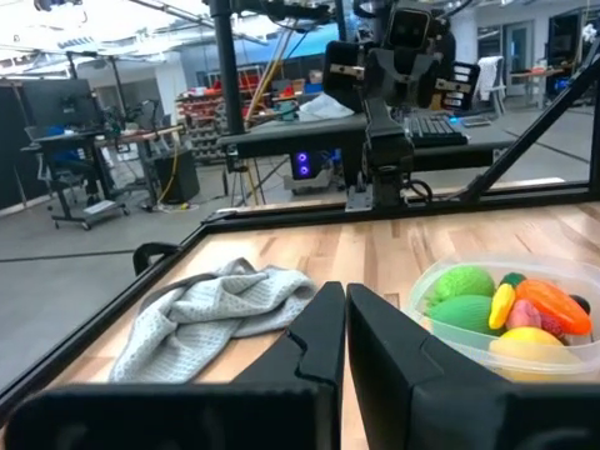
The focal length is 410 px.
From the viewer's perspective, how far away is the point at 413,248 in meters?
0.59

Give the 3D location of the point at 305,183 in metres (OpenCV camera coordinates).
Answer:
(0.046, -0.330, 3.215)

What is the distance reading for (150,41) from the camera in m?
4.45

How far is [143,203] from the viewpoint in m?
3.85

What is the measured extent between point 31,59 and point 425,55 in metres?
5.20

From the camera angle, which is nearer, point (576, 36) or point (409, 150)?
point (409, 150)

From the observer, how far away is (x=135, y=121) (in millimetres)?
3906

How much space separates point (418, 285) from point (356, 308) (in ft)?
1.15

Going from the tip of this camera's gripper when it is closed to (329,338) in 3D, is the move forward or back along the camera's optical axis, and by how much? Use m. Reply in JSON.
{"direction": "back", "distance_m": 0.037}

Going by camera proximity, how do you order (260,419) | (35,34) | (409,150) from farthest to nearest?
(35,34) > (409,150) > (260,419)

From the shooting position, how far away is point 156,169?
3740 mm

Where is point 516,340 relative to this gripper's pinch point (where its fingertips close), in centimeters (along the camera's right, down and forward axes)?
(15.1, 6.7, 19.0)

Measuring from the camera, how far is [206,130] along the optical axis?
3.96 meters

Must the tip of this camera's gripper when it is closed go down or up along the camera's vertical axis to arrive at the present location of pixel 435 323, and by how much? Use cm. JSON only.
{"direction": "down", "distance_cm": 6.3}

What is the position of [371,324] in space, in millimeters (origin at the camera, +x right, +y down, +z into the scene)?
(14, 19, 78)

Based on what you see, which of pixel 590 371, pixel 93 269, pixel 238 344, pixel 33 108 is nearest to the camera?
pixel 590 371

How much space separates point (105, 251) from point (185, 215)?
760mm

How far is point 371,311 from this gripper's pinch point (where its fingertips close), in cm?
2.4

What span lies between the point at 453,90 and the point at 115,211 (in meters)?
3.88

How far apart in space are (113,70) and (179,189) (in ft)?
6.08

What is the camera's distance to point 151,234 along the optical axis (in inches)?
124.71

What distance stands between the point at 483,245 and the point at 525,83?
4.13 m

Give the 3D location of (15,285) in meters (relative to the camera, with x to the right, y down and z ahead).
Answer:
(-1.831, 0.391, 2.617)

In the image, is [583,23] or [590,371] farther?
[583,23]

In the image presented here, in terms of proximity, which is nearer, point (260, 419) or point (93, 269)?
point (260, 419)

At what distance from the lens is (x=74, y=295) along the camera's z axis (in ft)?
7.63

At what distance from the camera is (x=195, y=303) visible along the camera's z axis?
47.1 centimetres
